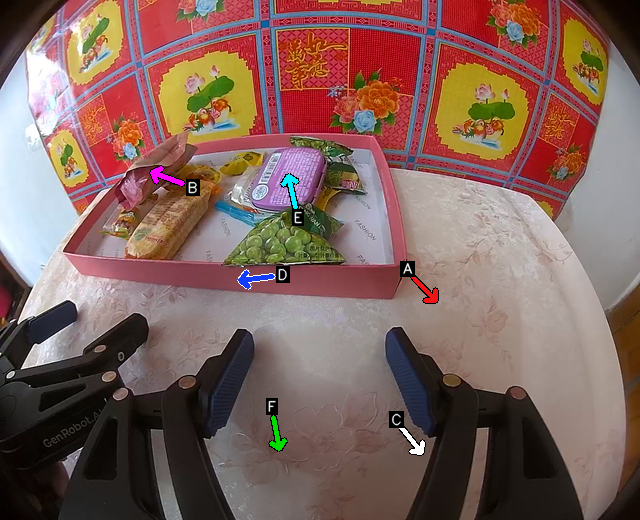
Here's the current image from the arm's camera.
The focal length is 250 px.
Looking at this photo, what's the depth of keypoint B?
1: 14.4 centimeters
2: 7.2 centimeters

1

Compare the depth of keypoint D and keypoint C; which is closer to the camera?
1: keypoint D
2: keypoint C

2

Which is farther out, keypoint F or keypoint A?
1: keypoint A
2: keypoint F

1

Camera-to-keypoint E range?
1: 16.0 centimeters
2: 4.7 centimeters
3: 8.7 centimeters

1

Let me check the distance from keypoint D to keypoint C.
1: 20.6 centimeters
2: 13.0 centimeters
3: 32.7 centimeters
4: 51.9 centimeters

2

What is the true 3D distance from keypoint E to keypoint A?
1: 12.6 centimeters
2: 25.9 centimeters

1

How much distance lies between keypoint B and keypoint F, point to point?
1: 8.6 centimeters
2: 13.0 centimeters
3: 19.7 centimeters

3

